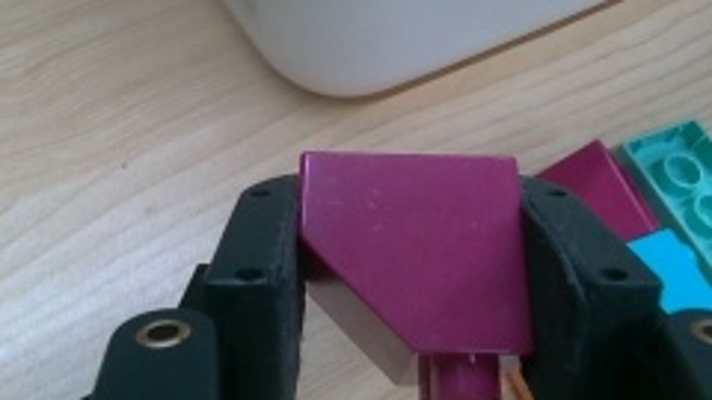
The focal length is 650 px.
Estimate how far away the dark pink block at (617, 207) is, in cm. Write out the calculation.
True size ~ 3.1 cm
Opposite edges: (568, 158), (646, 236)
Size in pixels = sqrt((646 - 568)**2 + (236 - 158)**2) = 110 px
Distance from the camera = focal length * true size / size in pixels = 650 * 3.1 / 110 = 18.3 cm
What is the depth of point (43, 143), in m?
0.205
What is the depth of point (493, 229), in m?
0.094
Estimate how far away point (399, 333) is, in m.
0.089
